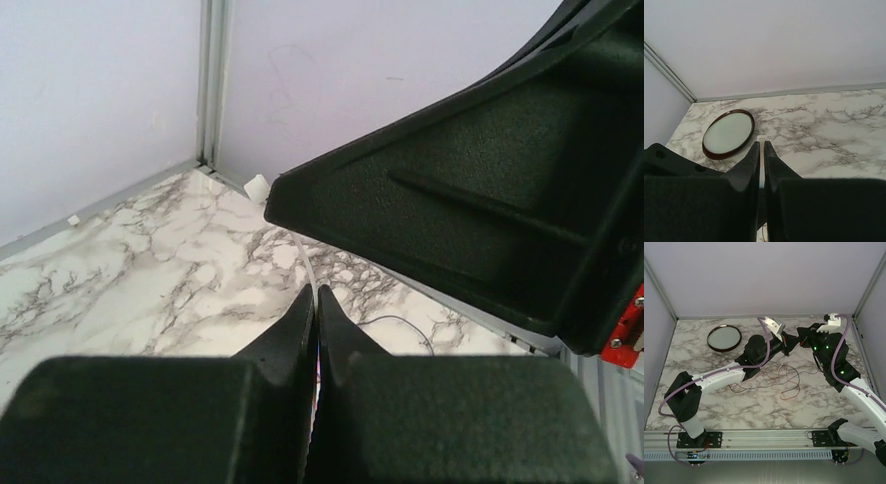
- Which one's further back, the surface at [195, 379] or the surface at [206, 259]?
= surface at [206, 259]
- the surface at [629, 198] further from lens than the surface at [425, 276]
Yes or no?
= no
- Is the surface at [412, 63] more than 130 centimeters from where the picture was taken? Yes or no?
= no
- What's the distance from my viewpoint to the surface at [194, 401], in cm? Leave out the unit.
= 3.2
- Tell me the distance from the viewpoint to the surface at [194, 192]. Report lengths in cm. Leave out the unit.
= 67.6
